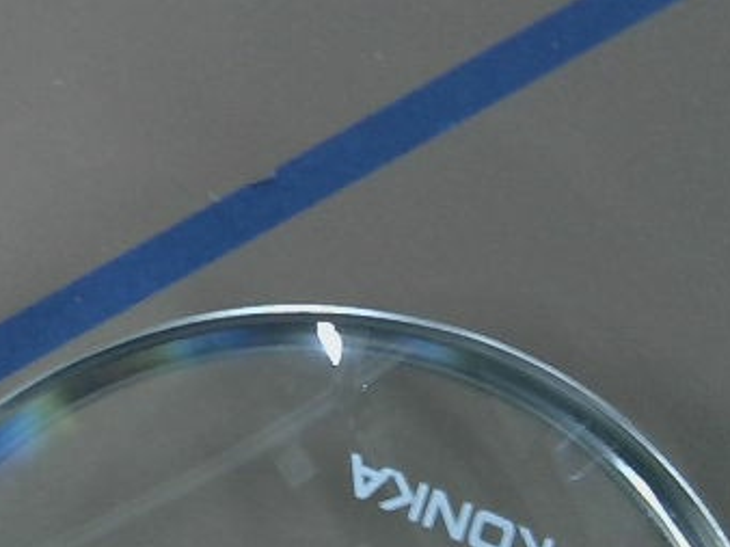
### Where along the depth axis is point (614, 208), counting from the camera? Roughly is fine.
0.22 meters or so.

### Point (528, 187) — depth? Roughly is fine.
That's 0.21 meters.

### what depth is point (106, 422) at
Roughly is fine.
Maybe 0.20 meters.

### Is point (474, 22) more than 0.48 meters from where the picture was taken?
No.

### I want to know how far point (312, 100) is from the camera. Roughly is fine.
It's roughly 0.21 meters from the lens.

